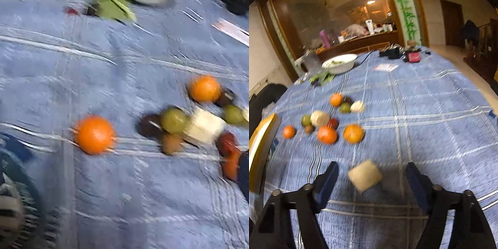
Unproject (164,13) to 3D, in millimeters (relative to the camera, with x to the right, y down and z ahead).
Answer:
(71, -192, 467)

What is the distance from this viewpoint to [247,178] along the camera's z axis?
0.331ft

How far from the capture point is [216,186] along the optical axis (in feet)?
0.866

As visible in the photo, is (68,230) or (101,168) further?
(101,168)

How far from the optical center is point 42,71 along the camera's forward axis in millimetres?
310

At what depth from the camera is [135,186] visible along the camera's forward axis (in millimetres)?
249

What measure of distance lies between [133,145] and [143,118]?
0.028 m

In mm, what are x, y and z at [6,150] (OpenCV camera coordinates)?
(-105, 27, 240)

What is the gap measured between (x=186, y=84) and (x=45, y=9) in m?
0.234

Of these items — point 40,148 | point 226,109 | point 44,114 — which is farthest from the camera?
point 226,109

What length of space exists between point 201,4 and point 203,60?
0.668 ft

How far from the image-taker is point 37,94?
0.289m

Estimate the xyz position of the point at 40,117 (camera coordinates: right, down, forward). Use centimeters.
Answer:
(-8.3, -0.5, 27.2)

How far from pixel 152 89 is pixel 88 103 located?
8.3 cm

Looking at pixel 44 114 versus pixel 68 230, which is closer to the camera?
pixel 68 230

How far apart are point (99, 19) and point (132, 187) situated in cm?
25.0

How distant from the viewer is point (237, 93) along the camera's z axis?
0.365m

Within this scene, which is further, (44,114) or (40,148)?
(44,114)

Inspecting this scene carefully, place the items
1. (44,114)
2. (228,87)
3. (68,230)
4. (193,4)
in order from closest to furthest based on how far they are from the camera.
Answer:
(68,230)
(44,114)
(228,87)
(193,4)

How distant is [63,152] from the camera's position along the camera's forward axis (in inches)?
9.97

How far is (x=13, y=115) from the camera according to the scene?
0.267 metres

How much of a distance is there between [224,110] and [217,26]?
0.227 metres

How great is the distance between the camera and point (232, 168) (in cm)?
26.7
